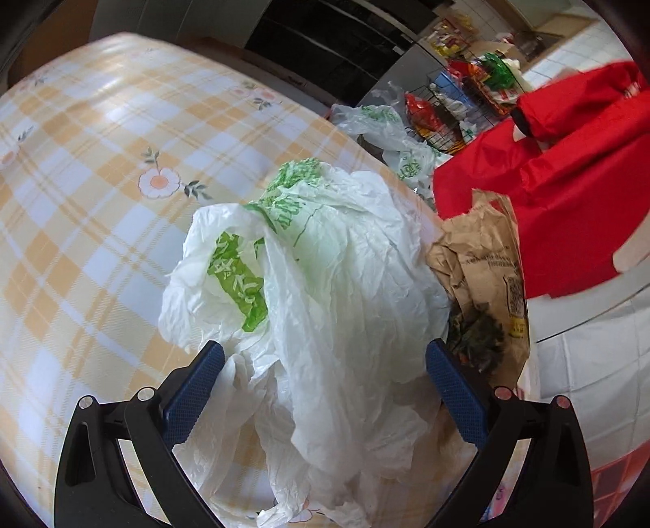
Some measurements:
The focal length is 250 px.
[request] If I'm looking through this camera, how far away is the crinkly white plastic bag at pixel (345, 264)?
[reply] 113 mm.
[request] Please tell me the depth of point (247, 61) as seen from the camera.
[reply] 1195 mm.
[request] Relative to the camera, is point (299, 101) farther off than point (373, 95)? Write 1 for yes and 0 for no.
[reply] 1
[request] distance the crinkly white plastic bag at pixel (345, 264) and point (373, 95)
[reply] 1211 mm.
[request] Kindly provide the distance between point (247, 61) and point (323, 441).
[reply] 1924 mm.
[request] Report the depth value at point (323, 441).
[reply] 81 mm.
[request] What is the Euclidean distance between point (299, 101) and point (155, 260)?
[reply] 1548 mm.
[request] Estimate depth: point (135, 379).
[reply] 87 mm.
